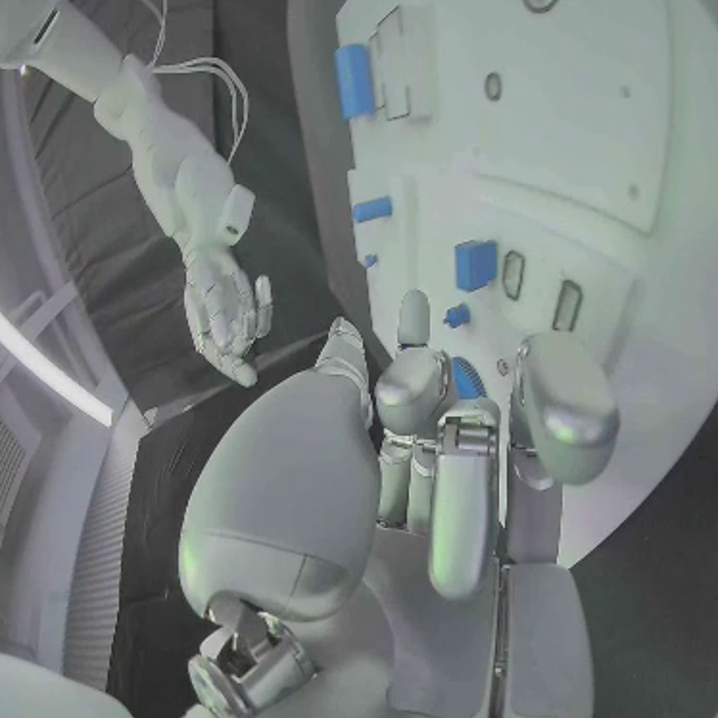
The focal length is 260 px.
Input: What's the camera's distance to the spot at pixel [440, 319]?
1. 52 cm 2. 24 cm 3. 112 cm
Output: 2. 24 cm
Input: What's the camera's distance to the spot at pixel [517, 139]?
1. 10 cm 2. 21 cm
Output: 1. 10 cm
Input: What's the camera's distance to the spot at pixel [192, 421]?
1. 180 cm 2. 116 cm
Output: 2. 116 cm
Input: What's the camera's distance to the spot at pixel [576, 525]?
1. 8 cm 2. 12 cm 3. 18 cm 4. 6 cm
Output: 2. 12 cm
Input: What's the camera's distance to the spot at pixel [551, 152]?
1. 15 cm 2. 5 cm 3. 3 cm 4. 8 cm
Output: 4. 8 cm
